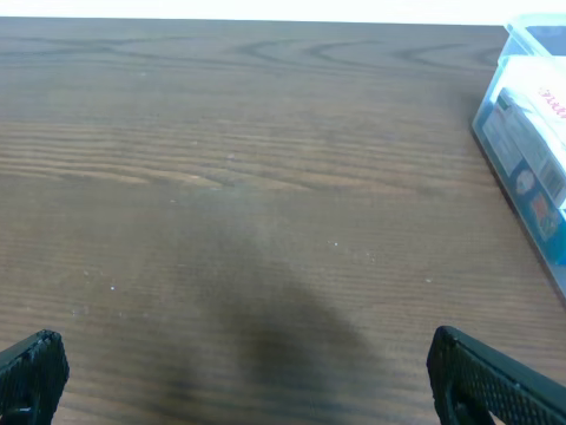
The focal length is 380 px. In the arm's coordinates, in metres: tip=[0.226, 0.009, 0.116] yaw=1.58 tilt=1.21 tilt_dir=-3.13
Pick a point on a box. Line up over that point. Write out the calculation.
Box: pixel (543, 129)
Where the gripper would land: below the picture
Error right in the picture ≈ 0.220 m
Error up in the picture ≈ 0.192 m
Picture right, in the arm's axes = (cos(yaw), sin(yaw)) = (cos(1.58), sin(1.58)) = (-0.009, 1.000)
Picture up, in the arm's axes = (-sin(yaw), cos(yaw)) = (-1.000, -0.009)
Move = error right × picture right + error up × picture up = 0.220 × (-0.009, 1.000) + 0.192 × (-1.000, -0.009) = (-0.194, 0.218) m
Goal = tip + move = (0.226, 0.009) + (-0.194, 0.218) = (0.032, 0.227) m
Distance to move = √((-0.194)² + 0.218²) = 0.292 m
Already lined up (within 0.02 m)? 0.292 ≥ 0.02, so no
